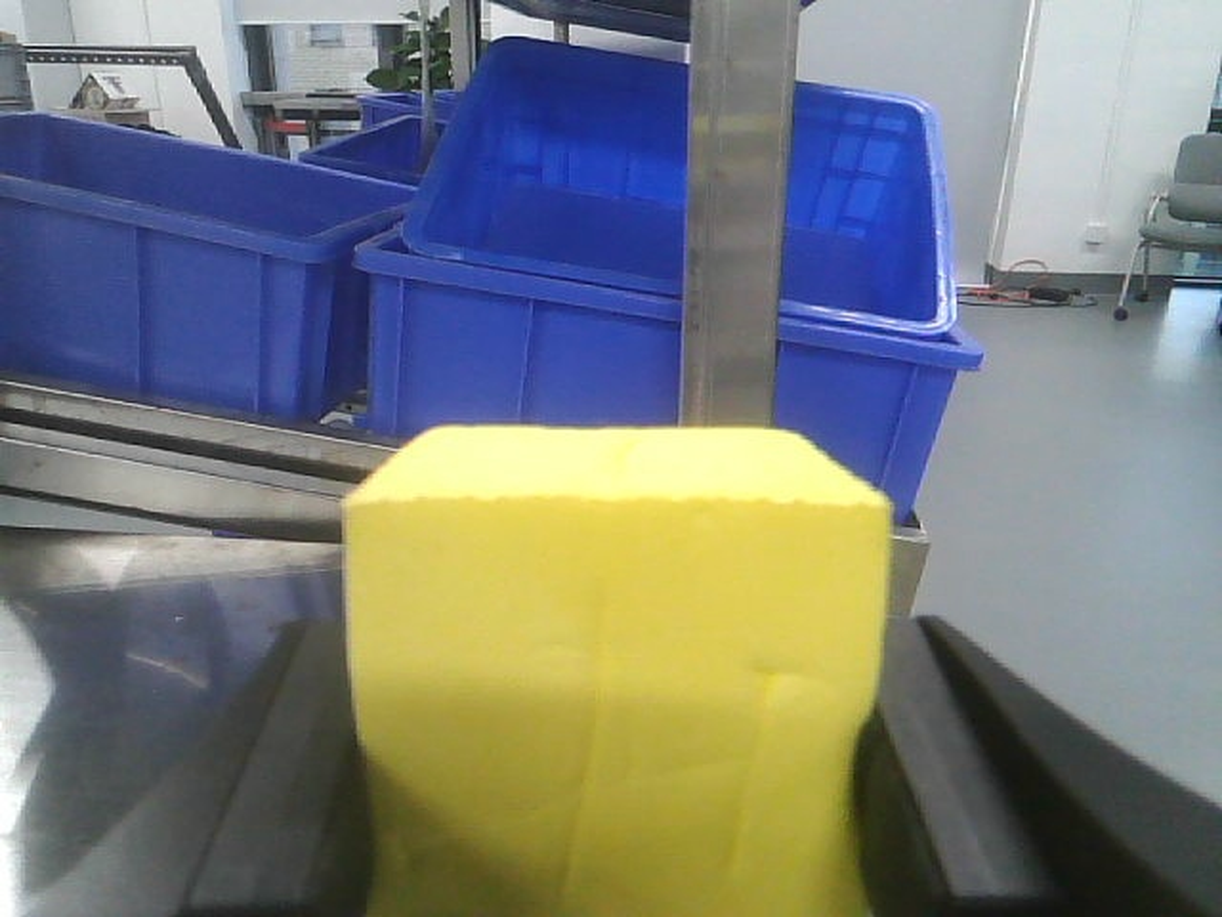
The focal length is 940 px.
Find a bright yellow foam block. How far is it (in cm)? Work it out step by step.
Location: (611, 575)
Edge pixels: (350, 671), (879, 671)
Size in the image = 879 − 350 = 529 px
True size ≈ 5.1 cm
Distance = focal length × true size / size in the image = 940 × 5.1 / 529 = 9.1 cm
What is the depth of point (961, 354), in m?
0.676
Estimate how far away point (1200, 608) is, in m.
2.168
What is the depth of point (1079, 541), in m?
2.465
